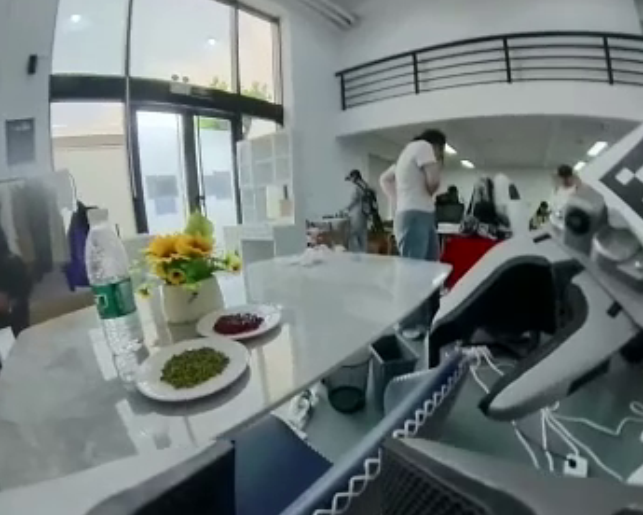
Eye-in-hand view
(1) Which is nearer to the camera, would you say: pixel (x=310, y=284) or pixel (x=338, y=107)?
Solution: Pixel (x=310, y=284)
(2) How far does the camera sit from pixel (x=479, y=377) in m? No need to be exact.
Solution: 1.4 meters
(3) Is distance camera to pixel (x=241, y=96) smaller than 8.4 meters?
Solution: Yep
(4) Checking: how far is pixel (x=420, y=66) from my camera right now in m? No need to be exact.
Solution: 4.5 meters
(5) depth from camera for pixel (x=308, y=148)
(in m) No need to be exact.
Solution: 5.0 meters
